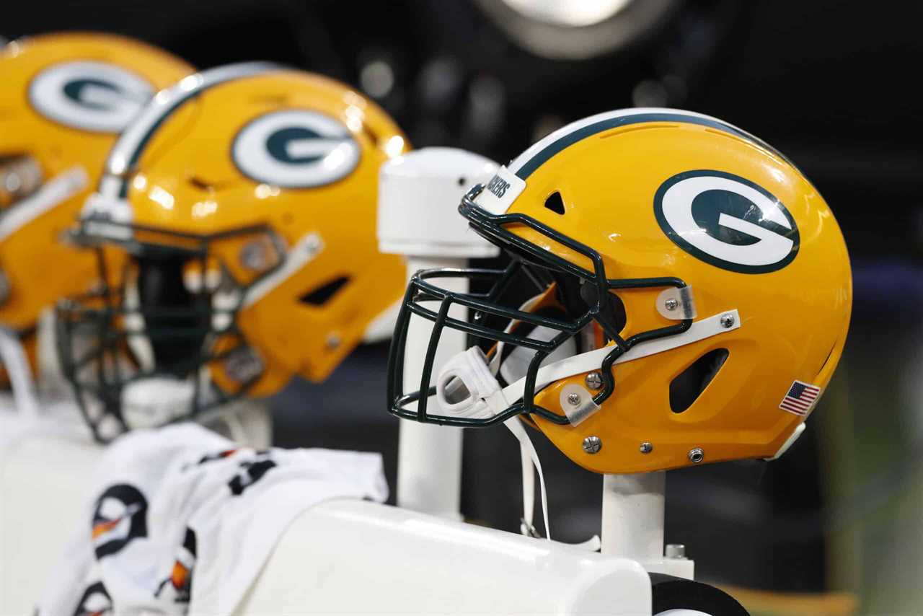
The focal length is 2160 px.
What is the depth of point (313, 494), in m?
1.654
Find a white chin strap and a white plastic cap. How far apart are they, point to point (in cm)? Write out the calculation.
White chin strap: pixel (491, 398), depth ≈ 153.3 cm
White plastic cap: pixel (430, 203), depth ≈ 175.0 cm
Gap in the image plane ≈ 15.6 cm
Depth gap = 175.0 - 153.3 = 21.7 cm
Straight-line distance = sqrt(gap in the image plane^2 + depth gap^2) = sqrt(15.6^2 + 21.7^2) = 26.7 cm
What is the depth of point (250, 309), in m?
2.080
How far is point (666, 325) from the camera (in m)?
1.501
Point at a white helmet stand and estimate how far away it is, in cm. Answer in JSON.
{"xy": [431, 247], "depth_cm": 175.4}
